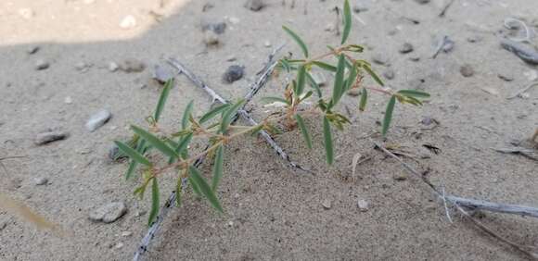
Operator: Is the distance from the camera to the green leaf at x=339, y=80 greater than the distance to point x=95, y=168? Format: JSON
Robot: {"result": false}
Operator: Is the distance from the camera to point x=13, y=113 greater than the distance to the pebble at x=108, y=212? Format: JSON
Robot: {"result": true}
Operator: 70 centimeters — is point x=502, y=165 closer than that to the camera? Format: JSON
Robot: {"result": true}
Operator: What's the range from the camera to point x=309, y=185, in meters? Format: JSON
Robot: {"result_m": 0.287}
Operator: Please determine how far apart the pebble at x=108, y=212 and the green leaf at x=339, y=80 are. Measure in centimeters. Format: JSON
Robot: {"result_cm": 11.0}
